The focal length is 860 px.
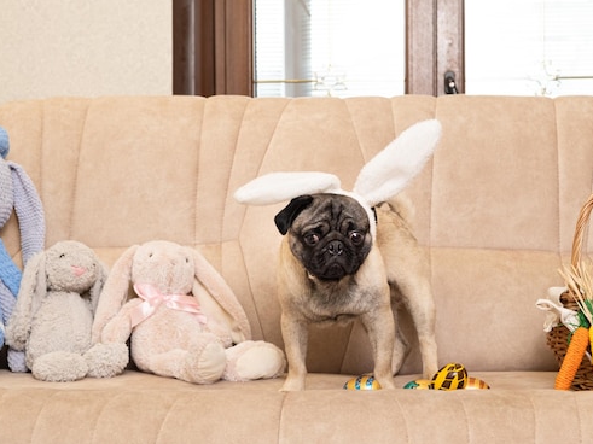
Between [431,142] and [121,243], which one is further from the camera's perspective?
[121,243]

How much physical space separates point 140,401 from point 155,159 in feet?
3.15

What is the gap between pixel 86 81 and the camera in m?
2.88

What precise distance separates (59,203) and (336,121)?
674mm

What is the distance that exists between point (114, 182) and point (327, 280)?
2.50 ft

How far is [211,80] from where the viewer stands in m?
3.20

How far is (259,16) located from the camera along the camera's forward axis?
10.8 feet

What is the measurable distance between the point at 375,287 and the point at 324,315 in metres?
0.10

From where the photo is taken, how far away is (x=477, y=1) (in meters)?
3.18

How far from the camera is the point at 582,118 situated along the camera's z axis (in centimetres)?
204

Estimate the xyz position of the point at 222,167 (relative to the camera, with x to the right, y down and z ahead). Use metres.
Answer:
(-0.17, -0.13, 2.03)

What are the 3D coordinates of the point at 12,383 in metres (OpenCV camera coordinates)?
(-0.53, 0.30, 1.61)

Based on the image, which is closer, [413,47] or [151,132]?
[151,132]

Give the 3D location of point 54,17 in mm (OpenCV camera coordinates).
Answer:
(-806, -683, 2899)

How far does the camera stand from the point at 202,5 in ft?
10.3

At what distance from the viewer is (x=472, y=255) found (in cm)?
195

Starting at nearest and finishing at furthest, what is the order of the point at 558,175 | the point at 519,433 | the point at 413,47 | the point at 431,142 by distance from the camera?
the point at 519,433
the point at 431,142
the point at 558,175
the point at 413,47

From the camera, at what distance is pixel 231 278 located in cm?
193

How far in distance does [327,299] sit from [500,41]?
1.98 meters

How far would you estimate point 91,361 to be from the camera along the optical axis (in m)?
1.66

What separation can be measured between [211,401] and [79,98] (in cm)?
123

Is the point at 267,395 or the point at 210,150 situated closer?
the point at 267,395

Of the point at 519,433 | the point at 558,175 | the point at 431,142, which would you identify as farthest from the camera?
the point at 558,175
